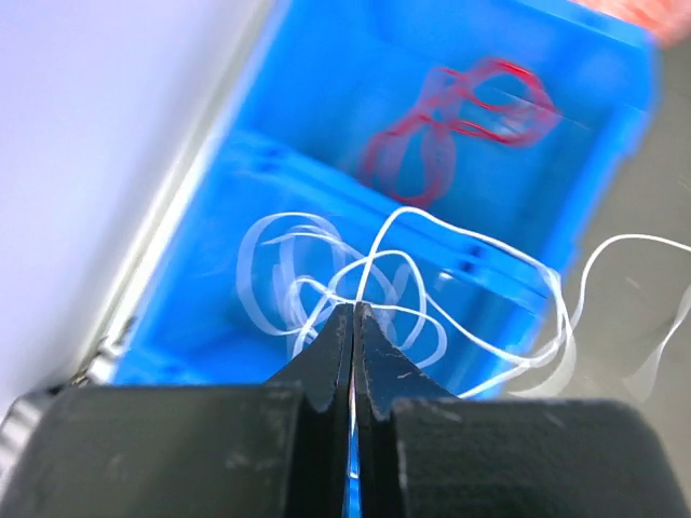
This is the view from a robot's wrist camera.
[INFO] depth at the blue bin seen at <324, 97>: 351mm
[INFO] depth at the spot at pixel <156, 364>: 269mm
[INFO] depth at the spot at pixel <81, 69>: 297mm
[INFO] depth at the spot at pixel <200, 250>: 279mm
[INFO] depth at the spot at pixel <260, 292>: 372mm
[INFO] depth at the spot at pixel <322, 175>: 256mm
